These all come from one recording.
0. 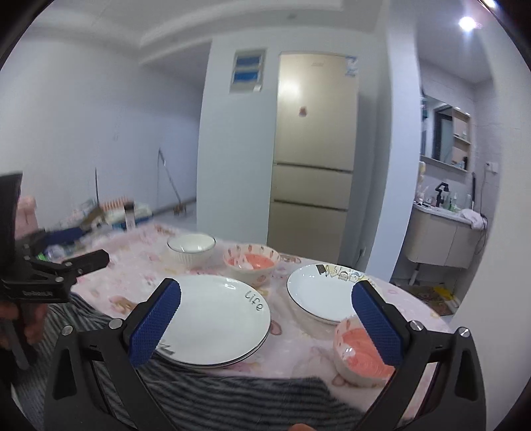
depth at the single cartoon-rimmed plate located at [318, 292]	0.40 meters
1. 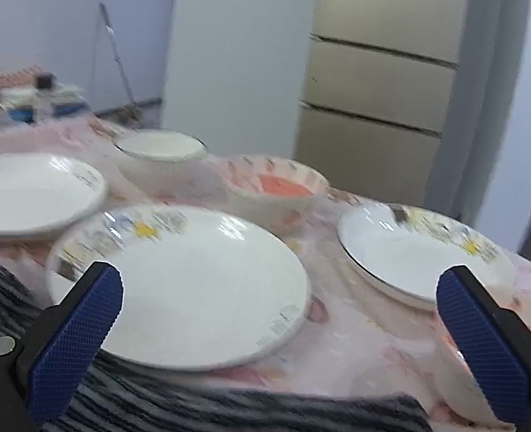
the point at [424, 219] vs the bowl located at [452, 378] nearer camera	the bowl located at [452, 378]
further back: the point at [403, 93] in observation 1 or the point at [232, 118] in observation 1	the point at [232, 118] in observation 1
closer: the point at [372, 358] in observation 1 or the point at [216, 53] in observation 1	the point at [372, 358] in observation 1
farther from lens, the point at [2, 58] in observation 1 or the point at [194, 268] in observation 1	the point at [2, 58] in observation 1
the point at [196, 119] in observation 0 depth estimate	3.41 meters
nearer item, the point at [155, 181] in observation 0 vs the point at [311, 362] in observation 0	the point at [311, 362] in observation 0
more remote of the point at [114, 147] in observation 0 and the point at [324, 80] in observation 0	the point at [114, 147] in observation 0
